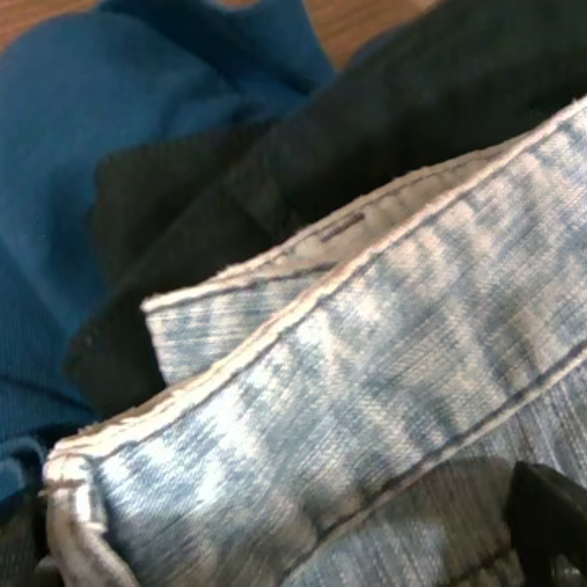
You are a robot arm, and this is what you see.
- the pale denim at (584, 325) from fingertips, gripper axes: Right 4.9 cm, then up 2.6 cm, then forward 1.4 cm.
